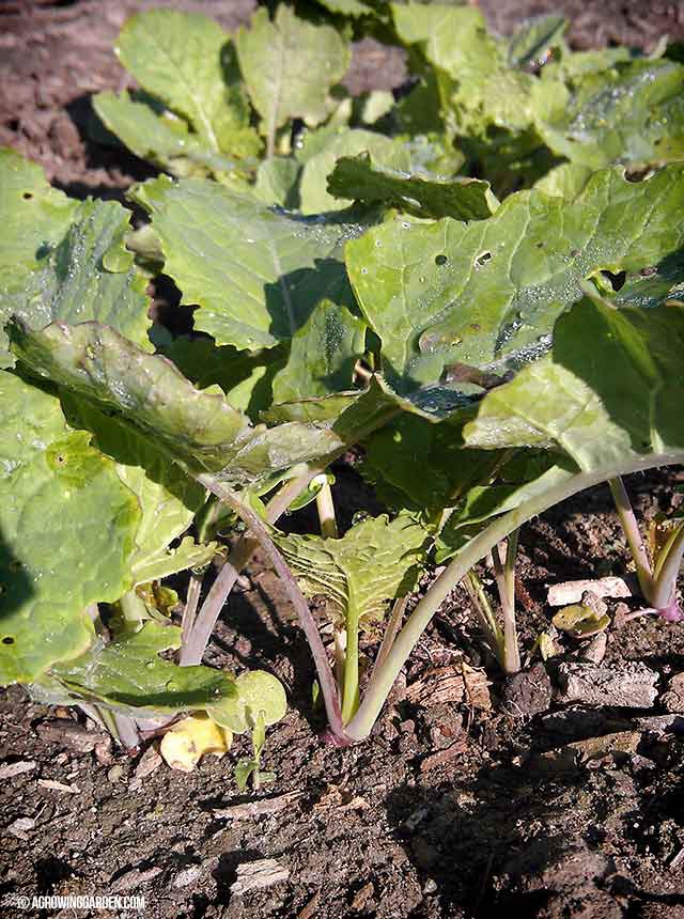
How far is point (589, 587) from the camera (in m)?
0.546
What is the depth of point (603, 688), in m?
0.510
